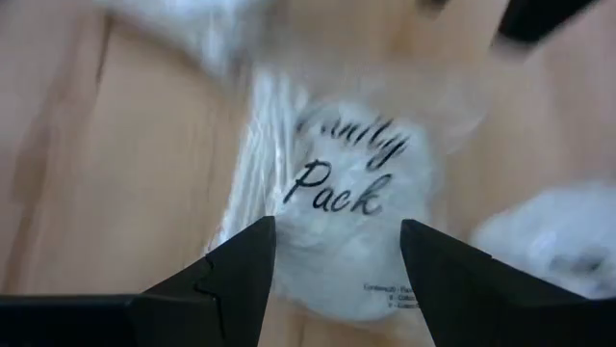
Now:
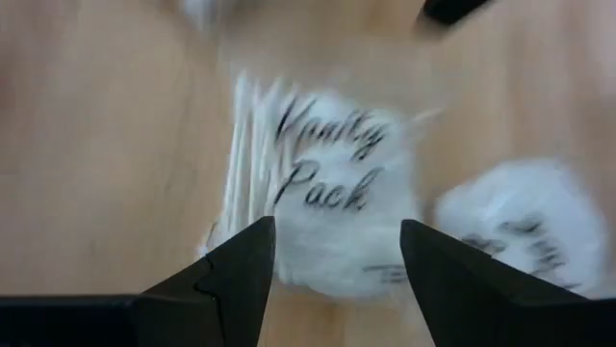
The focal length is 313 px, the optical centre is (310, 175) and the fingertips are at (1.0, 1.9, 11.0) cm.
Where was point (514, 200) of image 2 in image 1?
[565, 233]
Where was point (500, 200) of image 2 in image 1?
[548, 230]
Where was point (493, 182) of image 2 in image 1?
[537, 209]
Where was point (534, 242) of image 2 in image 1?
[598, 282]
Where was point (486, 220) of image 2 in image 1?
[535, 254]
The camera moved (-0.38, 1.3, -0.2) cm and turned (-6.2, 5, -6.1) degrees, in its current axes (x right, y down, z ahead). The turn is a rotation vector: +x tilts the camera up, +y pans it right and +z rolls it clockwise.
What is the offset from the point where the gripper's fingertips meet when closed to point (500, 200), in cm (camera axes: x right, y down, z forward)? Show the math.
Same point in image 1: (548, 230)
Lens distortion: too large to triangulate
Depth by eye: about 14.7 cm
Right of the camera = (x - centre x) * depth / focal length = (500 - 310) * 14.7 / 313 = 8.9 cm
Down from the camera = (y - centre y) * depth / focal length = (200 - 175) * 14.7 / 313 = 1.2 cm
From the fingertips = (right, down, depth) - fingertips = (8.9, 1.2, 14.7) - (1.0, 1.9, 11.0) = (7.9, -0.7, 3.7) cm
Between the fingers? no
